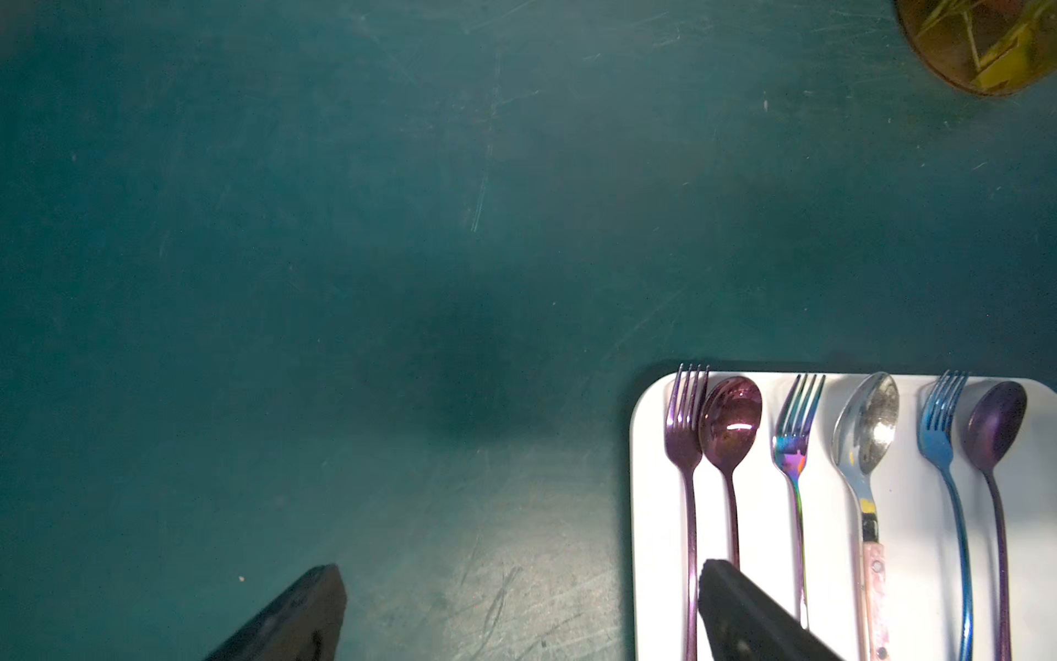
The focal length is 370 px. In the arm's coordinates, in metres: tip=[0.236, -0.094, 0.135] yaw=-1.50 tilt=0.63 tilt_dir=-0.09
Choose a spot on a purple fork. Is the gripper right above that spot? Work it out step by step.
Purple fork: at (691, 379)
Where the gripper would land: (498, 477)
Offset right in the picture ≈ 0.120 m
Offset up in the picture ≈ 0.054 m
Picture right, in the arm's axes = (cos(yaw), sin(yaw)) = (cos(-1.50), sin(-1.50)) = (0.071, -0.997)
Picture up, in the arm's axes = (-sin(yaw), cos(yaw)) = (0.997, 0.071)
Move = offset right × picture right + offset up × picture up = 0.120 × (0.071, -0.997) + 0.054 × (0.997, 0.071) = (0.062, -0.116) m
Goal = tip + move = (0.236, -0.094) + (0.062, -0.116) = (0.298, -0.210) m
Distance to move = √(0.062² + (-0.116)²) = 0.132 m
Lined up (within 0.02 m)? 0.132 ≥ 0.02, so no
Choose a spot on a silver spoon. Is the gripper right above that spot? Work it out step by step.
Silver spoon: at (864, 432)
Where the gripper would land: (498, 477)
Offset right in the picture ≈ 0.226 m
Offset up in the picture ≈ 0.023 m
Picture right, in the arm's axes = (cos(yaw), sin(yaw)) = (cos(-1.50), sin(-1.50)) = (0.071, -0.997)
Picture up, in the arm's axes = (-sin(yaw), cos(yaw)) = (0.997, 0.071)
Move = offset right × picture right + offset up × picture up = 0.226 × (0.071, -0.997) + 0.023 × (0.997, 0.071) = (0.039, -0.224) m
Goal = tip + move = (0.236, -0.094) + (0.039, -0.224) = (0.275, -0.318) m
Distance to move = √(0.039² + (-0.224)²) = 0.227 m
Lined up (within 0.02 m)? 0.227 ≥ 0.02, so no
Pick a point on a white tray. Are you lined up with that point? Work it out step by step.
White tray: at (915, 515)
Where the gripper would land: (498, 477)
Offset right in the picture ≈ 0.273 m
Offset up in the picture ≈ -0.028 m
Picture right, in the arm's axes = (cos(yaw), sin(yaw)) = (cos(-1.50), sin(-1.50)) = (0.071, -0.997)
Picture up, in the arm's axes = (-sin(yaw), cos(yaw)) = (0.997, 0.071)
Move = offset right × picture right + offset up × picture up = 0.273 × (0.071, -0.997) + (-0.028) × (0.997, 0.071) = (-0.009, -0.274) m
Goal = tip + move = (0.236, -0.094) + (-0.009, -0.274) = (0.227, -0.368) m
Distance to move = √((-0.009)² + (-0.274)²) = 0.274 m
Lined up (within 0.02 m)? 0.274 ≥ 0.02, so no
